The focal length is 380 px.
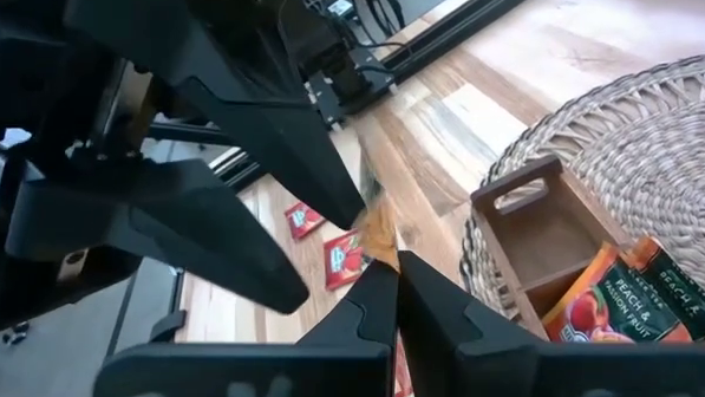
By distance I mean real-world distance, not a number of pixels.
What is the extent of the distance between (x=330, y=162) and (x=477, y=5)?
61.7 cm

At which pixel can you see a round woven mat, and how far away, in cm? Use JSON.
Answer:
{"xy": [641, 123], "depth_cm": 33.0}

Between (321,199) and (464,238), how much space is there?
0.284m

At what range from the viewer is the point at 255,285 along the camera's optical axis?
105 mm

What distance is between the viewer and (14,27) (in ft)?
0.314

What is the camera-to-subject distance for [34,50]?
99mm

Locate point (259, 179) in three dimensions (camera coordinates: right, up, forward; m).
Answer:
(-0.156, 0.033, 0.645)

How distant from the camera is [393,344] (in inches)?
2.40

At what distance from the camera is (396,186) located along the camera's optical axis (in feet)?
1.490

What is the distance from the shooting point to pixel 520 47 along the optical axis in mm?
499

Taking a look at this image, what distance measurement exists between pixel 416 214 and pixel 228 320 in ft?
0.841

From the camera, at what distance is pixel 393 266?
0.093 m

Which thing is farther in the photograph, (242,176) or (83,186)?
(242,176)

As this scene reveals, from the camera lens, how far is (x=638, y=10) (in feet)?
1.405

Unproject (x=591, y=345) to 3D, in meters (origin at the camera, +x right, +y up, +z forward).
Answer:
(0.023, -0.014, 0.035)

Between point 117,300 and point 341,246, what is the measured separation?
2.699 metres

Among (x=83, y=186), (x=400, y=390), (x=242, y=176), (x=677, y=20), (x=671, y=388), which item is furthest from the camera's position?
(x=242, y=176)

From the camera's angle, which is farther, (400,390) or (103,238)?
(400,390)
